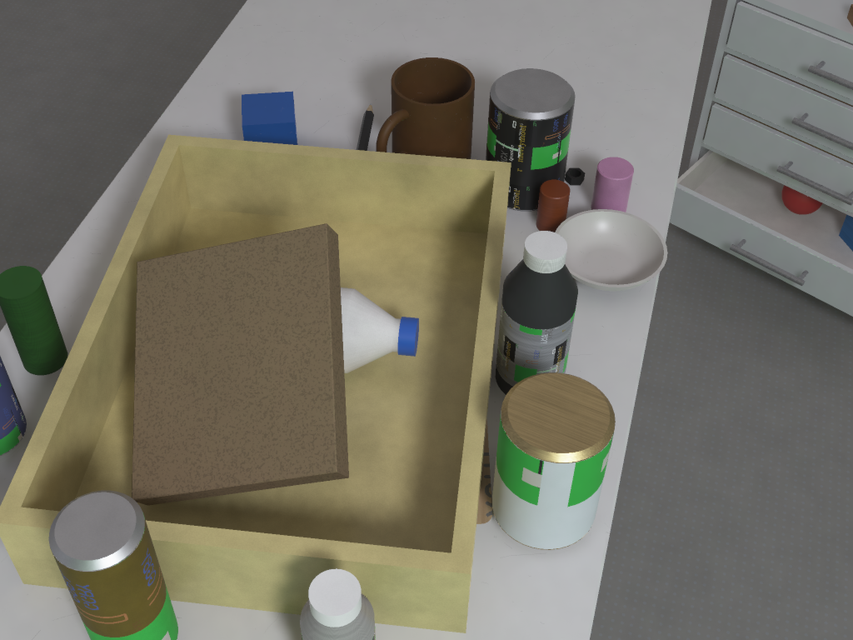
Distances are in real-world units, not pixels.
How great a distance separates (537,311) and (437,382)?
12.2 centimetres

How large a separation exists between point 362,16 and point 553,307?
586 mm

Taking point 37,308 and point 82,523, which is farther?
point 37,308

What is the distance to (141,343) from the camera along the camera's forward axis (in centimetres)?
80.0

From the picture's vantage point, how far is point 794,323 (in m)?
2.127

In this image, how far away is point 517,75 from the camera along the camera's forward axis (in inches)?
38.12

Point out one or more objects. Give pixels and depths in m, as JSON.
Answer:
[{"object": "can", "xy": [112, 568], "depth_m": 0.608}, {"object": "box", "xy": [239, 368], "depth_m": 0.769}]

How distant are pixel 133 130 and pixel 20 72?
0.387 m

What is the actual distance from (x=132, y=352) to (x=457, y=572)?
354 millimetres

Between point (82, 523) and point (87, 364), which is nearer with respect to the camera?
point (82, 523)

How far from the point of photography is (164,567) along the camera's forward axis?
2.311 ft

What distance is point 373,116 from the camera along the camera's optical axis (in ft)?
3.601

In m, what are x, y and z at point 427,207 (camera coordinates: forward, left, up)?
(0.970, -0.001, 0.099)

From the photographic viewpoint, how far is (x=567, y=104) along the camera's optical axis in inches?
37.07

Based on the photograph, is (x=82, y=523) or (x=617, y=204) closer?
(x=82, y=523)

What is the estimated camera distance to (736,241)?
2.050m

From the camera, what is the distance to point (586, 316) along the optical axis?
0.920 meters

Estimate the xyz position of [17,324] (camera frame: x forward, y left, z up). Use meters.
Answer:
(0.826, 0.308, -0.003)
